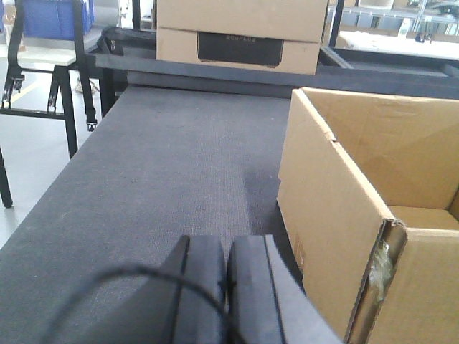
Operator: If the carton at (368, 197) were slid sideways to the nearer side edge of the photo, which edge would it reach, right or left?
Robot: Right.
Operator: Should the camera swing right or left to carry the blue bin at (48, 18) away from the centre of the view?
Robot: Right.
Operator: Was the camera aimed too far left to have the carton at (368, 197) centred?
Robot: Yes.
